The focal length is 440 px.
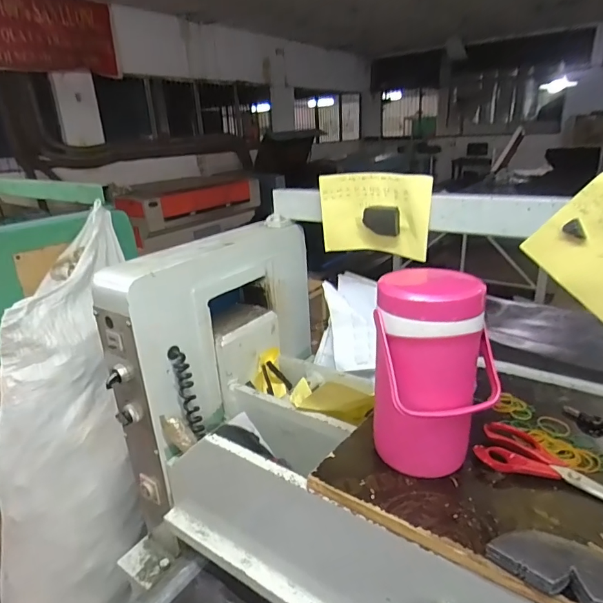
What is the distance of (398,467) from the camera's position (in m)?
0.533

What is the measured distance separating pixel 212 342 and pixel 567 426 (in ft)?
1.900

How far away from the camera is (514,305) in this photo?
2003 millimetres

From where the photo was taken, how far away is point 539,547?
414mm

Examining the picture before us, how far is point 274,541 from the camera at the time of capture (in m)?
0.693

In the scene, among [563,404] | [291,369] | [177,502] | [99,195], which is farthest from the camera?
[99,195]

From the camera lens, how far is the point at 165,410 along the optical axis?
72.9 centimetres

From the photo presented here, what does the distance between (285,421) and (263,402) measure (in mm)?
55

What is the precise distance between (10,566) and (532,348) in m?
1.696

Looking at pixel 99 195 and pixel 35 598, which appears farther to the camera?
pixel 99 195

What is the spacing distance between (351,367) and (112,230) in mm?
842

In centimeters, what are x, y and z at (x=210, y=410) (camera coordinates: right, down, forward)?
(-17.1, 20.5, 82.3)

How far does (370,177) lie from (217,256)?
319 mm

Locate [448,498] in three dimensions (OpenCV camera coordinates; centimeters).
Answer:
(16.8, 22.4, 49.9)

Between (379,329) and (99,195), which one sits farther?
(99,195)

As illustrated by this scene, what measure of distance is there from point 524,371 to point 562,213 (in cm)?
29.0

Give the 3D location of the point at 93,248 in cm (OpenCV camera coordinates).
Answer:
(-57.5, -14.5, 120.9)

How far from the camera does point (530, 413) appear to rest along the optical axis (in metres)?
0.643

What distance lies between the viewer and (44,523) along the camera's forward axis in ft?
3.350

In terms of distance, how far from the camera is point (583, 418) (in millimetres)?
632

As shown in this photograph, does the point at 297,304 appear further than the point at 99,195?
No

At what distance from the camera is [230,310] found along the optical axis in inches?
36.90

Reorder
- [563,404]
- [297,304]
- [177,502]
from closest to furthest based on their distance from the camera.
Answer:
[563,404]
[177,502]
[297,304]
